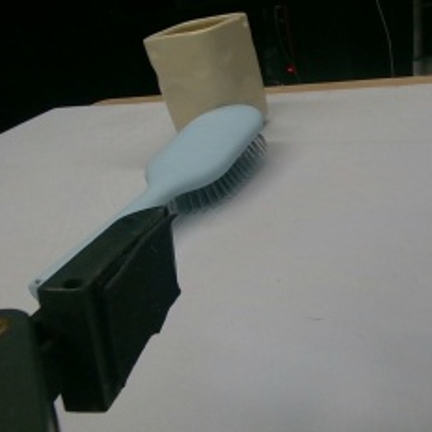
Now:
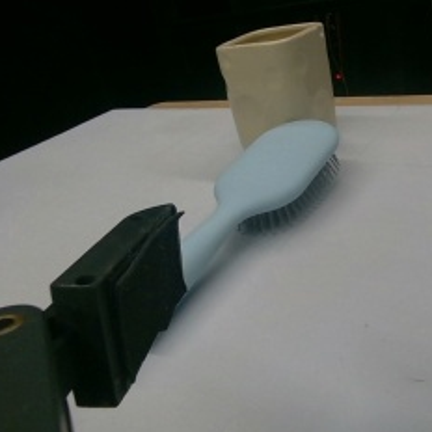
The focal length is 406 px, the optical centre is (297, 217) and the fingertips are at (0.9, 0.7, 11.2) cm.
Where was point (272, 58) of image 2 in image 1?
[197, 48]
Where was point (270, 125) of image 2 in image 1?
[200, 111]
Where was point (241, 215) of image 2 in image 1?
[168, 194]
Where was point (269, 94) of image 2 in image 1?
[197, 82]
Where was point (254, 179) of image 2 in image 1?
[180, 160]
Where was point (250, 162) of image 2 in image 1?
[178, 146]
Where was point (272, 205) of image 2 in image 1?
[198, 183]
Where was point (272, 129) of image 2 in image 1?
[202, 115]
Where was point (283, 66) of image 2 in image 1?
[208, 54]
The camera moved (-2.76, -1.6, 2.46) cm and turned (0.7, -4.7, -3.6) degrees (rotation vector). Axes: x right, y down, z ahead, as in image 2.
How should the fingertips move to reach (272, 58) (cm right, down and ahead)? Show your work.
In image 1: (197, 48)
Lens distortion: small
Without the rotation = (197, 48) rotated by (-0.7, 4.7, 3.6) degrees = (242, 52)
Parallax in x = 242 - 272 = -30 px
Pixels from centre = 242 - 297 = -55 px
Depth = (focal length * move right - pixels from centre * move ahead) / parallax = (406 * (-2.76) - (-55) * 2.46) / (-30) = (-1120.56 - (-135.3)) / (-30) = -985.26 / (-30) = 32.8 cm
Right of the camera = (x - centre x) * depth / focal length = (272 - 297) * 32.8 / 406 = -2.0 cm
Down from the camera = (y - centre y) * depth / focal length = (58 - 217) * 32.8 / 406 = -12.8 cm
From the fingertips = (right, down, depth) - fingertips = (-2.0, -12.8, 32.8) - (0.9, 0.7, 11.2) = (-2.9, -13.5, 21.6) cm
Between the fingers? no
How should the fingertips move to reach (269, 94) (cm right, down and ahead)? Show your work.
In image 1: (197, 82)
Lens distortion: small
Without the rotation = (197, 82) rotated by (-0.7, 4.7, 3.6) degrees = (240, 85)
Parallax in x = 240 - 269 = -29 px
Pixels from centre = 240 - 297 = -57 px
Depth = (focal length * move right - pixels from centre * move ahead) / parallax = (406 * (-2.76) - (-57) * 2.46) / (-29) = (-1120.56 - (-140.22)) / (-29) = -980.34 / (-29) = 33.8 cm
Right of the camera = (x - centre x) * depth / focal length = (269 - 297) * 33.8 / 406 = -2.3 cm
Down from the camera = (y - centre y) * depth / focal length = (94 - 217) * 33.8 / 406 = -10.2 cm
From the fingertips = (right, down, depth) - fingertips = (-2.3, -10.2, 33.8) - (0.9, 0.7, 11.2) = (-3.2, -10.9, 22.6) cm
Between the fingers? no
